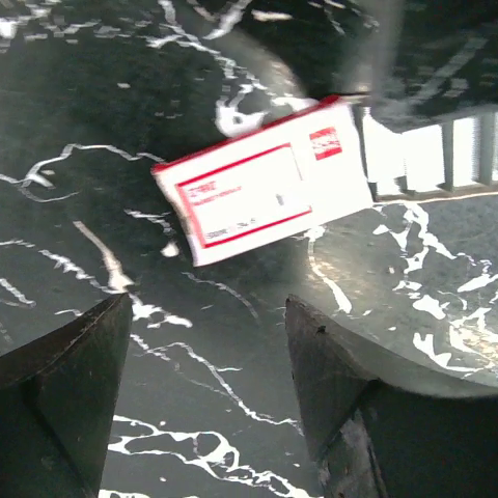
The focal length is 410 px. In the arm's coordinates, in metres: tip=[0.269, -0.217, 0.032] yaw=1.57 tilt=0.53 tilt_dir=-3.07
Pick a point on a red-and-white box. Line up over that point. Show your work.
Red-and-white box: at (284, 178)
Where the gripper would land: (208, 282)
Gap right in the picture ≈ 0.027 m
Gap up in the picture ≈ 0.046 m
Picture right, in the arm's axes = (cos(yaw), sin(yaw)) = (cos(1.57), sin(1.57)) = (0.001, 1.000)
Picture up, in the arm's axes = (-sin(yaw), cos(yaw)) = (-1.000, 0.001)
Move = gap right × picture right + gap up × picture up = 0.027 × (0.001, 1.000) + 0.046 × (-1.000, 0.001) = (-0.046, 0.027) m
Goal = tip + move = (0.269, -0.217) + (-0.046, 0.027) = (0.223, -0.190) m
Length of the move = √((-0.046)² + 0.027²) = 0.053 m
Lined up before moving (within 0.02 m)? 0.053 ≥ 0.02, so no
